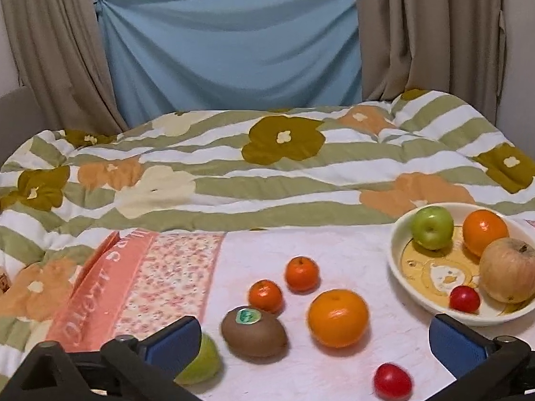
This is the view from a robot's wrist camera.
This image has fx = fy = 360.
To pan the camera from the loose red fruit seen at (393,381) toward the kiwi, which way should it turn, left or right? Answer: Left.
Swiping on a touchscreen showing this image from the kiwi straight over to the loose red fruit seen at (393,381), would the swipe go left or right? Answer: Right.
